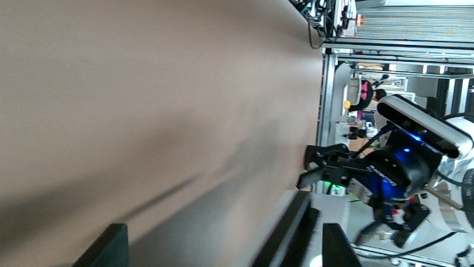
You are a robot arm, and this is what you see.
- I'm trying to aim at the handle at (283, 254) — tell me the sideways and up/down shift. I need it in inches. Spell it out.
- Two inches right, three inches down
- Project the fingertip-to-handle at (283, 254) vector onto the approach axis: how long is it? I need it in inches. Spell it out.
- Five inches
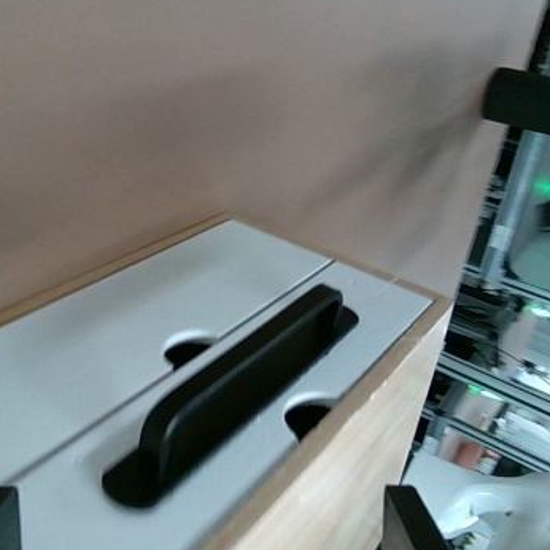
- Project the fingertip-to-handle at (229, 395) vector onto the approach axis: how long is it? I need it in inches. Spell it out.
- Five inches
